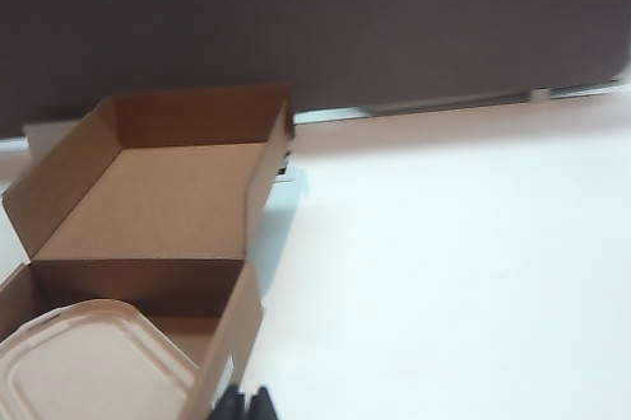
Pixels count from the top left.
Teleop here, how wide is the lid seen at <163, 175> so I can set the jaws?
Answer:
0.218 metres, roughly.
